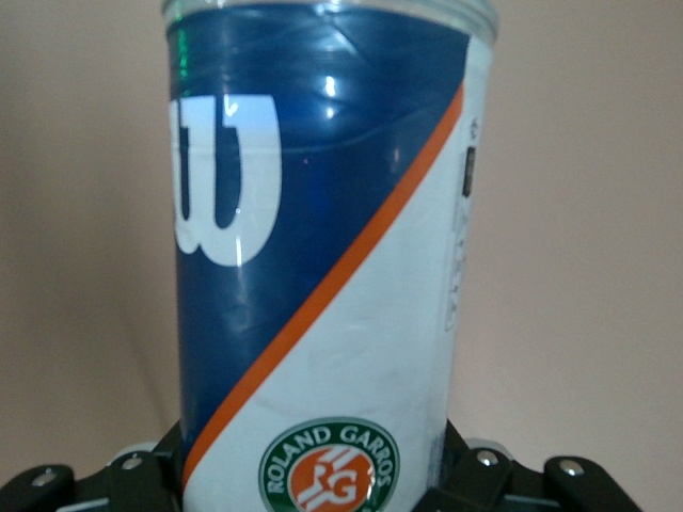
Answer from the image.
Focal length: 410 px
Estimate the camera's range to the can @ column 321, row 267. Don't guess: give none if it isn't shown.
approximately 8.5 cm

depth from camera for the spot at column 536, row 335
approximately 23.8 cm

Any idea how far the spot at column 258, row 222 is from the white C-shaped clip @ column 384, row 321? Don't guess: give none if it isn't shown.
none

